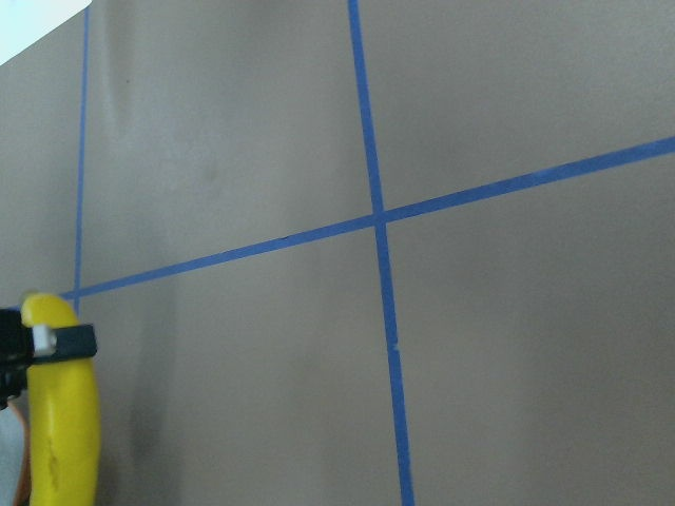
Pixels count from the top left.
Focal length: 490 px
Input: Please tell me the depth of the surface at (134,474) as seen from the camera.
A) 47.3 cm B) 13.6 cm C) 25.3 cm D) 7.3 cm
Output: A
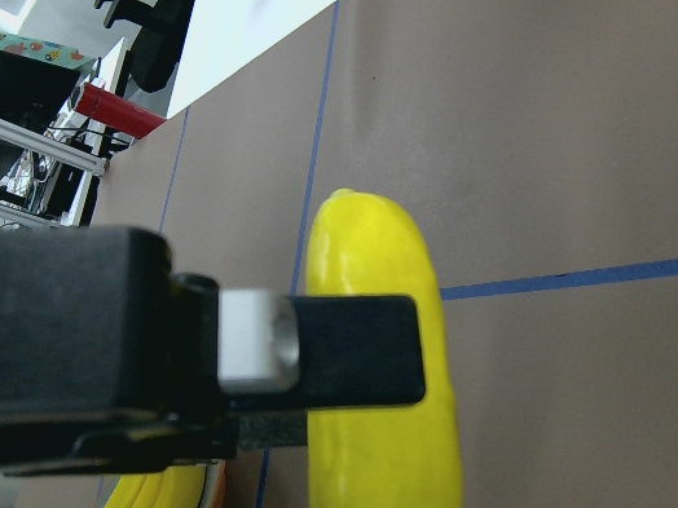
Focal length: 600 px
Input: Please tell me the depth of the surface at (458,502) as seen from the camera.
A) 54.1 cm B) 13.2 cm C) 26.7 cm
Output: B
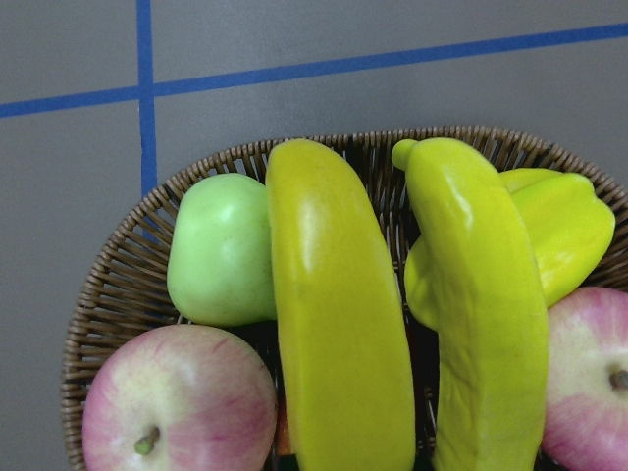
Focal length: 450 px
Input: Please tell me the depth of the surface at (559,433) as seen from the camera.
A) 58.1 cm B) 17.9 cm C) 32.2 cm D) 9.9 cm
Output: B
